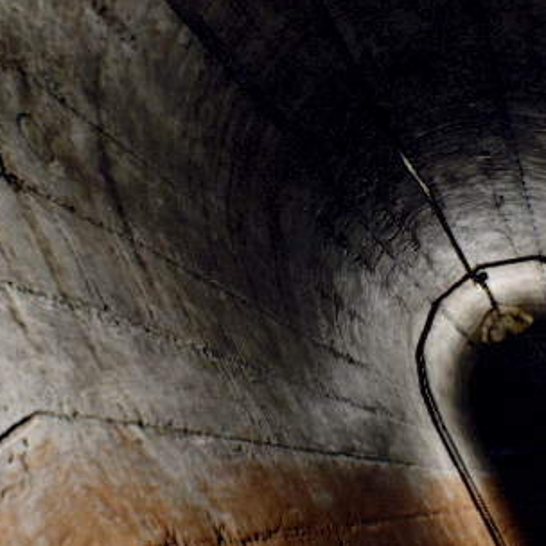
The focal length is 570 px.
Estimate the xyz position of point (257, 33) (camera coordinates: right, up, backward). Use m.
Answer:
(-0.05, 0.82, -1.91)

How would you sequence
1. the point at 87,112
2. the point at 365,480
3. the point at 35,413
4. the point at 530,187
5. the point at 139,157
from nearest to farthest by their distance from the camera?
1. the point at 35,413
2. the point at 87,112
3. the point at 139,157
4. the point at 365,480
5. the point at 530,187

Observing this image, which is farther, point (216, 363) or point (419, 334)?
point (419, 334)

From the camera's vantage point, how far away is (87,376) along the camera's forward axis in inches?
53.9

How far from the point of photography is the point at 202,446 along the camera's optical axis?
64.8 inches

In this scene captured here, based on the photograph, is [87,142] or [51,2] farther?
[87,142]

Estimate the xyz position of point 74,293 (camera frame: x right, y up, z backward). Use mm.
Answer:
(-466, -42, -1446)

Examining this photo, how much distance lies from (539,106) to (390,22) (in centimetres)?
86

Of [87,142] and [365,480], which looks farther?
[365,480]

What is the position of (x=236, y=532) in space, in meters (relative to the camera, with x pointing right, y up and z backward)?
(-0.09, -0.68, -1.62)

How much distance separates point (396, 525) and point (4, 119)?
2369mm

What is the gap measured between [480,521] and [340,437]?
2.56m

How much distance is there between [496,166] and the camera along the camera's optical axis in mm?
2962

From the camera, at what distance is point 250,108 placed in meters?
2.11

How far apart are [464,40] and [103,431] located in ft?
6.04

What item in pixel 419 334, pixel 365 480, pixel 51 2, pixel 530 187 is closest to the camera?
pixel 51 2

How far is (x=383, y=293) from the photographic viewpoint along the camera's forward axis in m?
3.66

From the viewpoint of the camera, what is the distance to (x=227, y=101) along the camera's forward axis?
202 cm

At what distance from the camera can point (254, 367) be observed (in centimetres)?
214

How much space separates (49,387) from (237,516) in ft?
2.26

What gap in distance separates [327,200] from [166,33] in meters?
1.23

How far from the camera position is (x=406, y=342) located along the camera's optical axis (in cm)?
425

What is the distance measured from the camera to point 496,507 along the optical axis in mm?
5386
